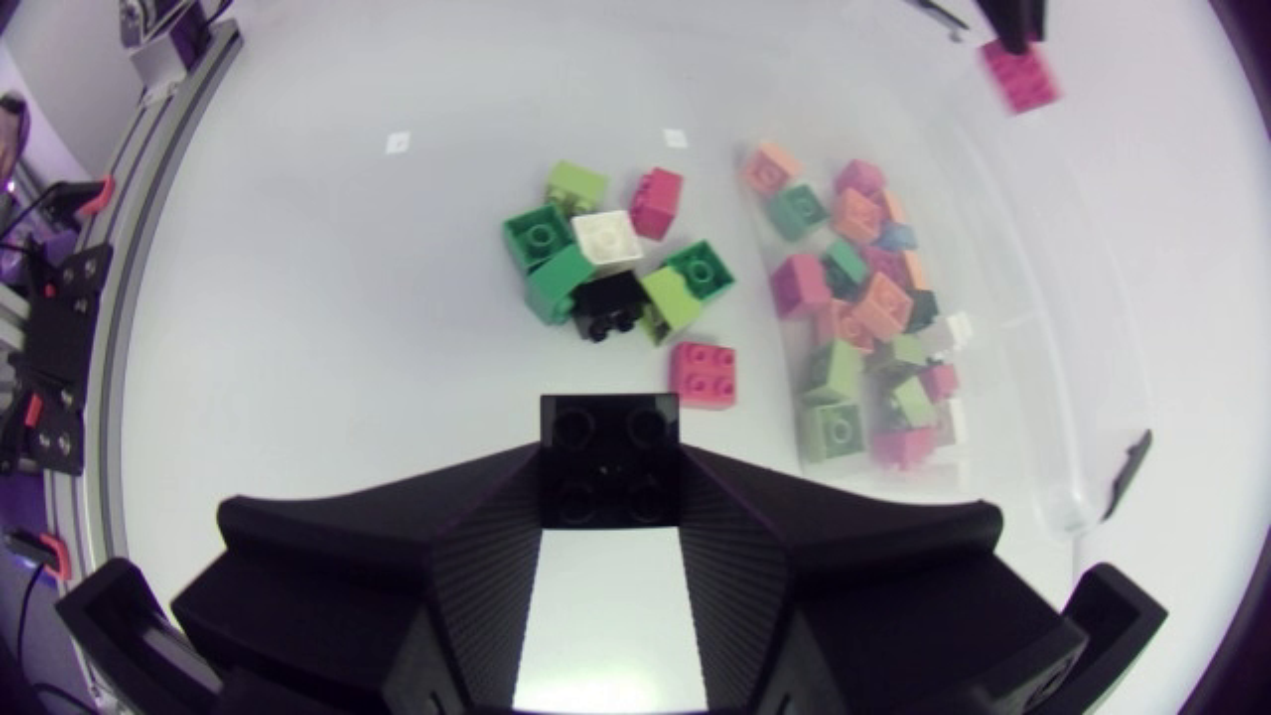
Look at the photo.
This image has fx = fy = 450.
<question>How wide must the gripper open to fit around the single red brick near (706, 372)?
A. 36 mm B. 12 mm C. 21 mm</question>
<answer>A. 36 mm</answer>
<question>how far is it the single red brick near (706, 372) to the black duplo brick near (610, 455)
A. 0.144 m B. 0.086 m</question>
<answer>A. 0.144 m</answer>
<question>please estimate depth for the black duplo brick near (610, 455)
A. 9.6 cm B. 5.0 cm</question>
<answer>A. 9.6 cm</answer>
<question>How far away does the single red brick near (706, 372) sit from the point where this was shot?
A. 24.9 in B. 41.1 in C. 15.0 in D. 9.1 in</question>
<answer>D. 9.1 in</answer>
